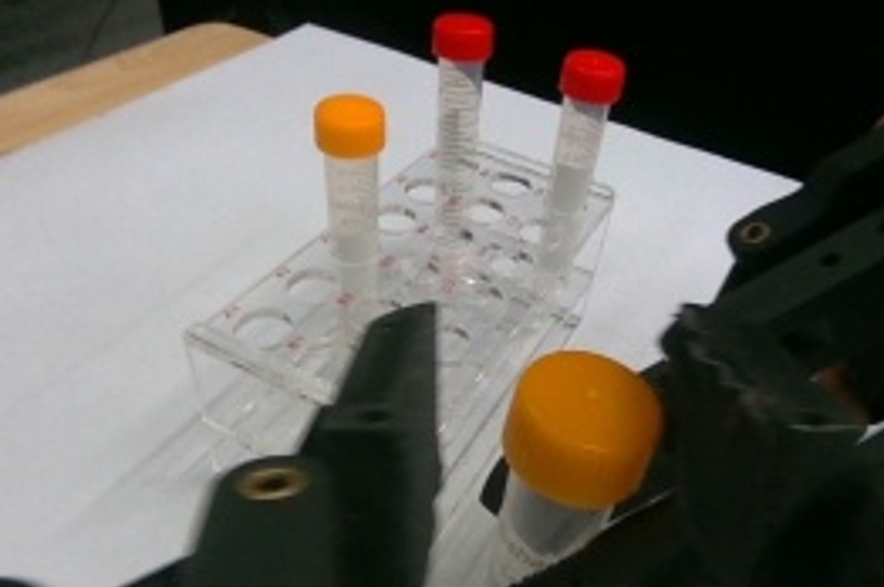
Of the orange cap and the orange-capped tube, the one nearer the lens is the orange cap.
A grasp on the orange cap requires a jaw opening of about 2.1 cm.
